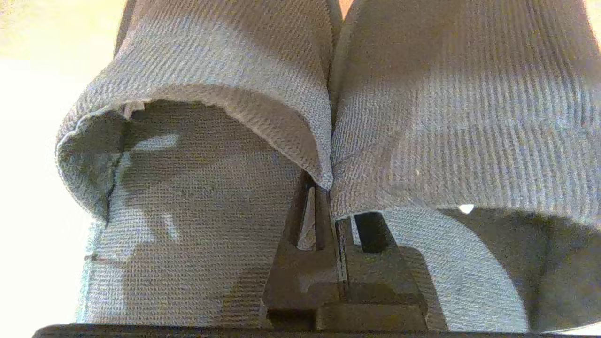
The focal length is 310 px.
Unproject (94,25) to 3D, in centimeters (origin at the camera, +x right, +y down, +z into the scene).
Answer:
(-14.7, -10.3, 21.4)

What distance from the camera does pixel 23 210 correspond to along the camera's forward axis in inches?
7.25

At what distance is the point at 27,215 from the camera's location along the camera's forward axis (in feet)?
0.603

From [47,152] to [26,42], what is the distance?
0.078 metres

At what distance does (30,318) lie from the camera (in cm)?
16.9

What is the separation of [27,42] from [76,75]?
0.121 ft

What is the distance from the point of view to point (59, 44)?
208 millimetres

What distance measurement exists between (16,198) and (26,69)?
86mm

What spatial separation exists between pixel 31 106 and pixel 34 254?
0.095m

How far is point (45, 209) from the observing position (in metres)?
0.186

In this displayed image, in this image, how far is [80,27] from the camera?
0.212 metres

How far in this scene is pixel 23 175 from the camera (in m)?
0.188

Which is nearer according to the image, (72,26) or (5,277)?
(5,277)

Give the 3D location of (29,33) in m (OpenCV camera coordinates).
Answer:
(-0.184, -0.093, 0.205)

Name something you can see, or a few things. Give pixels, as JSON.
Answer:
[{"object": "slippers", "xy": [304, 84]}]

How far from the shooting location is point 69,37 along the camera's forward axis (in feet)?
0.688
